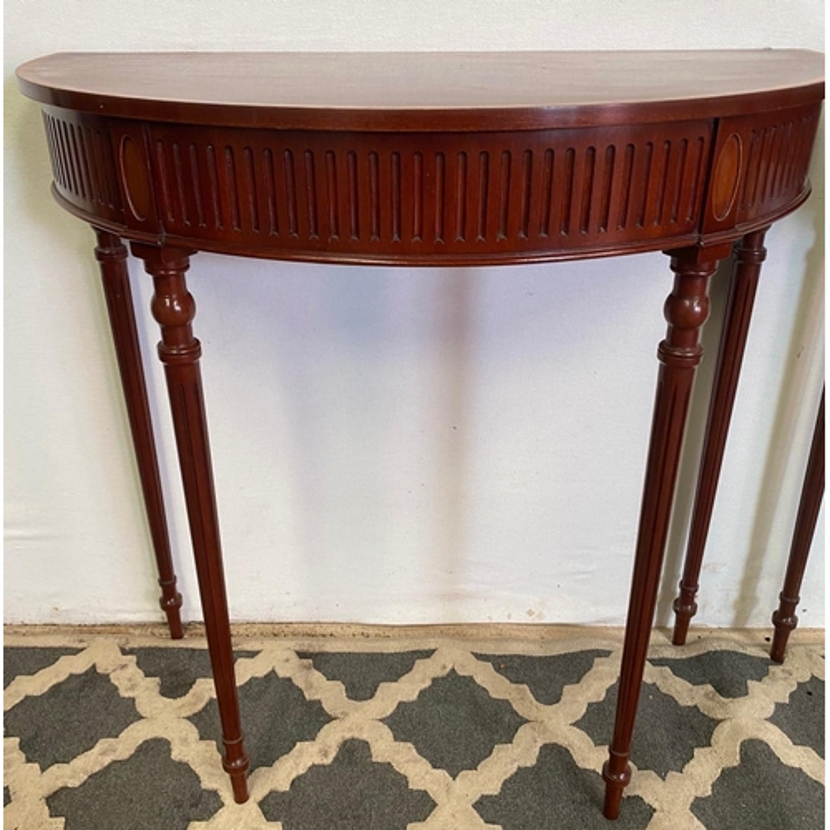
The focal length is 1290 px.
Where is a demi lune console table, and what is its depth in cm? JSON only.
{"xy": [430, 209], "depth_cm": 120.0}
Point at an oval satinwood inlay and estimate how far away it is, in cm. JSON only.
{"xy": [726, 176], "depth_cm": 123.6}
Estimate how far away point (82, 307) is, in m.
1.757
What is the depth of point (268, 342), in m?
1.756
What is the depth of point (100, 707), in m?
1.808
